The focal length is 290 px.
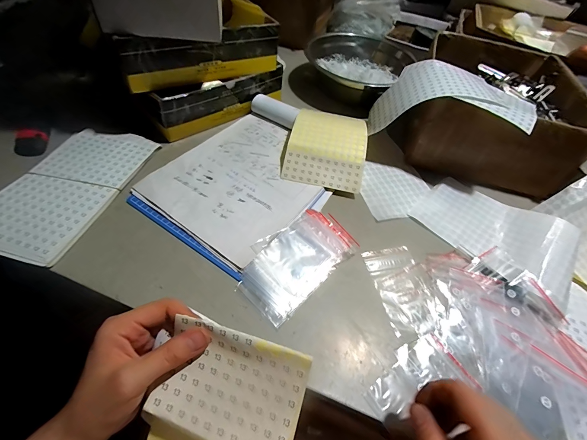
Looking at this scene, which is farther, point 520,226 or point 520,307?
point 520,226

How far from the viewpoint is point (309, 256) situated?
1.199 feet

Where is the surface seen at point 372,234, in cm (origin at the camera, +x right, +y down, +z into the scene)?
(11.0, 2.1, 40.3)

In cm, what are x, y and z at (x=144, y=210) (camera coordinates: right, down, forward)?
(-19.9, -1.3, 38.5)

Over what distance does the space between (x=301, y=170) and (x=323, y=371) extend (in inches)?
11.01

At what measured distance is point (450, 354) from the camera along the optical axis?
31.7cm

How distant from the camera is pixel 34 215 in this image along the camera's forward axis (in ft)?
1.139

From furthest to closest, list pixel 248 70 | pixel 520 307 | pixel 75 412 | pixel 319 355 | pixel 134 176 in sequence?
pixel 248 70 → pixel 134 176 → pixel 520 307 → pixel 319 355 → pixel 75 412

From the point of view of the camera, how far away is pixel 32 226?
339 mm

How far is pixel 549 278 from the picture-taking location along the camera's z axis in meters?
0.366

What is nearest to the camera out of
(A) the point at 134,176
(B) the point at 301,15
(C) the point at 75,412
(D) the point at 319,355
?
(C) the point at 75,412

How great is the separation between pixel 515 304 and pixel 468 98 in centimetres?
28.6

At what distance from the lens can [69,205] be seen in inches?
14.33

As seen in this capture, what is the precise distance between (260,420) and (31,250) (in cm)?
31.0

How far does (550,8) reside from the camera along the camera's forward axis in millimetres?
697

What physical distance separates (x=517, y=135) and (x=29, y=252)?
25.86 inches

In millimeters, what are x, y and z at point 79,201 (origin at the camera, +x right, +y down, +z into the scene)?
(-275, -24, 371)

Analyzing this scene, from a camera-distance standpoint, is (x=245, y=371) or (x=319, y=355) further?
(x=319, y=355)

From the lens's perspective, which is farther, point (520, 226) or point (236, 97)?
point (236, 97)

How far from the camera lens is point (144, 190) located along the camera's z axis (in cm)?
40.1

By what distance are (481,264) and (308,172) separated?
0.888ft

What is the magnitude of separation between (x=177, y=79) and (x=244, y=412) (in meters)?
0.440

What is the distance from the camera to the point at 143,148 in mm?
445
